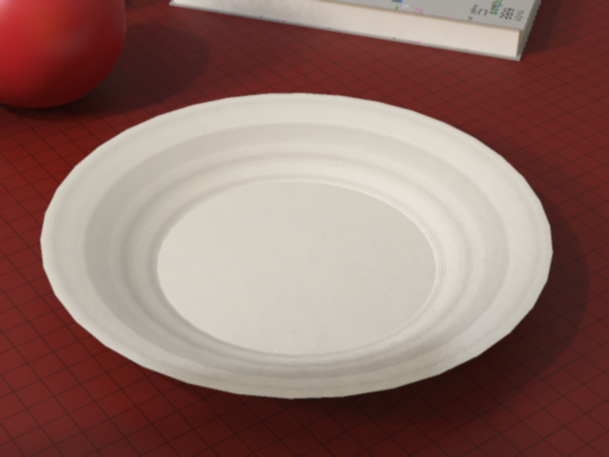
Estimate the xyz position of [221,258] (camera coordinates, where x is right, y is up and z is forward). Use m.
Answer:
(-0.029, -0.010, 0.413)

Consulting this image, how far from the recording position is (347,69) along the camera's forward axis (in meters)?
0.532

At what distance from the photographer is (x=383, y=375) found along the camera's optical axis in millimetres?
346

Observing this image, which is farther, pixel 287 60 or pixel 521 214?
pixel 287 60

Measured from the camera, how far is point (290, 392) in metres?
0.336

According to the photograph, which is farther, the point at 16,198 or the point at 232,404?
the point at 16,198

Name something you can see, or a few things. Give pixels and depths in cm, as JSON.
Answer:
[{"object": "plate", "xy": [296, 246], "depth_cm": 41.9}]

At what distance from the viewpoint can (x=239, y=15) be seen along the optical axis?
57.2 cm

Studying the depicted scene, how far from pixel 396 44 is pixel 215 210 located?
0.522 ft

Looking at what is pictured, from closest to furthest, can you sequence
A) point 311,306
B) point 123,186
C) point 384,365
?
1. point 384,365
2. point 311,306
3. point 123,186

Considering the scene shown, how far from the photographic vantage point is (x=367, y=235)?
16.74 inches

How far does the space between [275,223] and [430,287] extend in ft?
0.209

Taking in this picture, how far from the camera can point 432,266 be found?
0.412 m

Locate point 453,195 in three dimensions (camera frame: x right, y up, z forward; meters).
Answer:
(0.054, 0.012, 0.433)

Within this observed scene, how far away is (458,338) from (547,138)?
0.153m

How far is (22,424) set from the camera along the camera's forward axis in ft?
1.160

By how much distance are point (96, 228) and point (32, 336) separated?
4.5cm

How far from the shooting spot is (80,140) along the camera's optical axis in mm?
480
